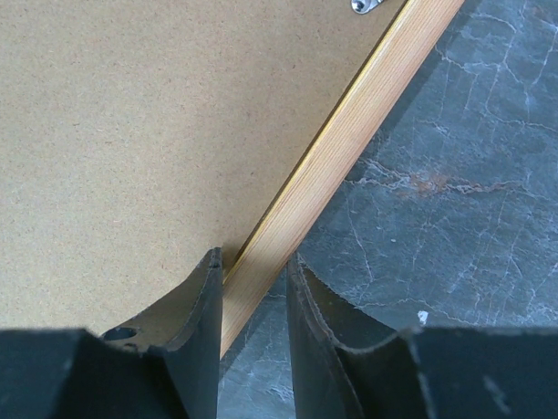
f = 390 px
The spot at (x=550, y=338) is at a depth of 3.5 centimeters.
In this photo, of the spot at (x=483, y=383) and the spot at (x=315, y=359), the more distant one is the spot at (x=315, y=359).
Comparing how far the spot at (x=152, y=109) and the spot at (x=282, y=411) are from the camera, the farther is the spot at (x=282, y=411).
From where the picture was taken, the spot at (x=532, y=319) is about 16.7 centimeters away.
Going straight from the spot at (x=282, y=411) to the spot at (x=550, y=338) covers 16.2 centimeters.
